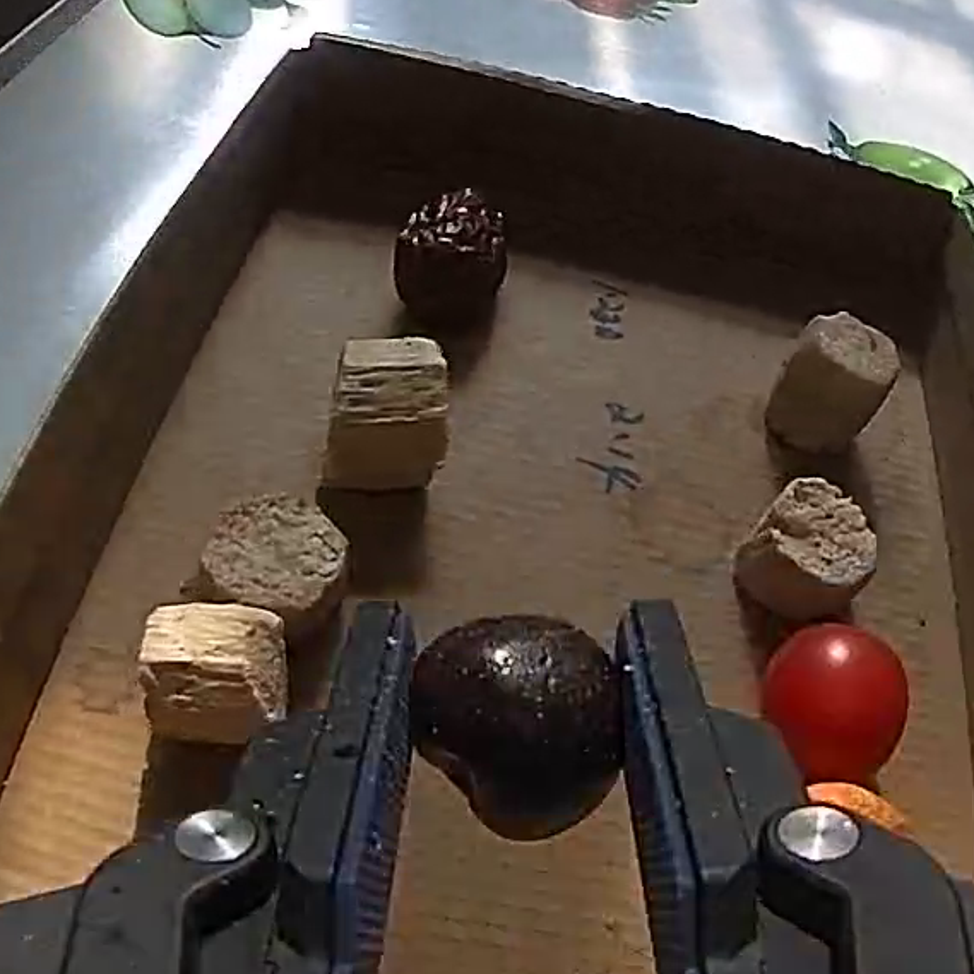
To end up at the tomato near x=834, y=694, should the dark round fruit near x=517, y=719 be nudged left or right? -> Right
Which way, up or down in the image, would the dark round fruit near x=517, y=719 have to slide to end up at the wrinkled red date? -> Up
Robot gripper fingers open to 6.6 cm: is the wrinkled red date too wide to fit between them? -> Nope
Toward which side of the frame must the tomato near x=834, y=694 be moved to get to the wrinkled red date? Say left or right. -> Left
